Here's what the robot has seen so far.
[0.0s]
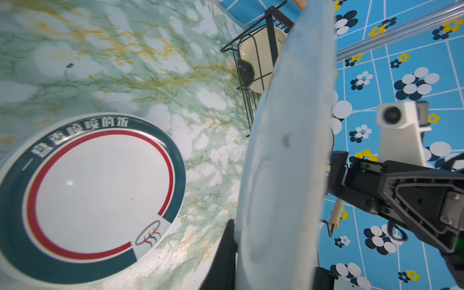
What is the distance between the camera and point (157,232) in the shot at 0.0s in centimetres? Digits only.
23.2

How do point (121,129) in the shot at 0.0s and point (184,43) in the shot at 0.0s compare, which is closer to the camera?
point (121,129) in the shot at 0.0s

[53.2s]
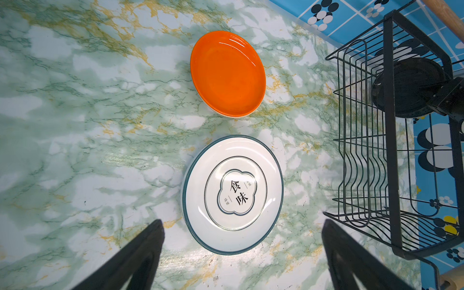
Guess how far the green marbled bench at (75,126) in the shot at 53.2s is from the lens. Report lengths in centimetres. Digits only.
22.6

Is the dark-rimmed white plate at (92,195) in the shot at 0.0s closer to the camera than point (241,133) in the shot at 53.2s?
yep

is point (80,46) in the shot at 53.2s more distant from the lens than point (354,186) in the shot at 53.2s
nope

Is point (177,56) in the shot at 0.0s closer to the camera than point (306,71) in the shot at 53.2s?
yep

